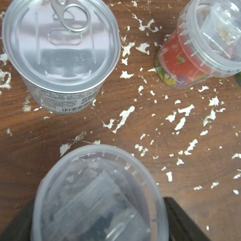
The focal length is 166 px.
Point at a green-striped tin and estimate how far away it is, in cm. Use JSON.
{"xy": [61, 43], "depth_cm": 10.9}
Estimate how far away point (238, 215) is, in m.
0.177
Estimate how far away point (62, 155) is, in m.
0.151
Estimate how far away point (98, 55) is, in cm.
11.3
